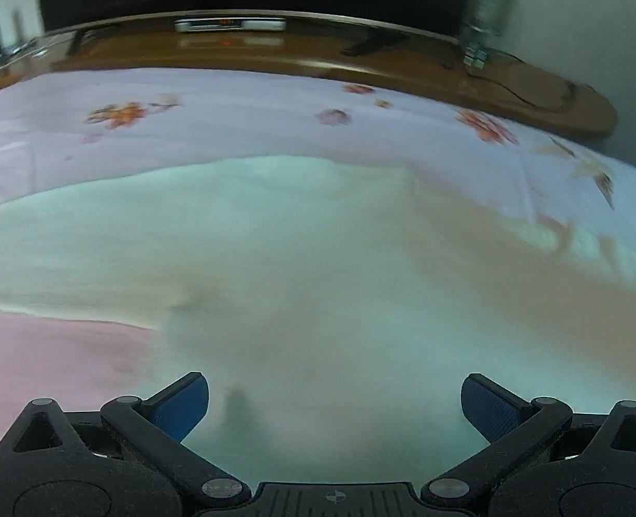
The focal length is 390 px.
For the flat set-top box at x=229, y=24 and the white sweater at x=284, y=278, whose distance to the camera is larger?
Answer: flat set-top box
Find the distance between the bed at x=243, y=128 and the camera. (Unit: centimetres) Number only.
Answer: 34
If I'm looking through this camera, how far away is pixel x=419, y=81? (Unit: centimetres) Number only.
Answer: 66
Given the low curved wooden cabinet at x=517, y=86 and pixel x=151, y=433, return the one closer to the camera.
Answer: pixel x=151, y=433
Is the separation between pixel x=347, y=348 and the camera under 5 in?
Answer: no
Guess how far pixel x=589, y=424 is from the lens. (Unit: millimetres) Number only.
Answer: 77
